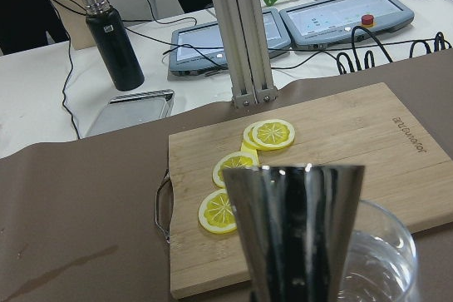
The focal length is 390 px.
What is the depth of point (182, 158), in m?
0.51
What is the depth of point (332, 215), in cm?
10.6
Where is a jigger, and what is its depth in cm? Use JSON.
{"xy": [293, 210], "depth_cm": 10.6}
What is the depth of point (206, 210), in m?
0.43
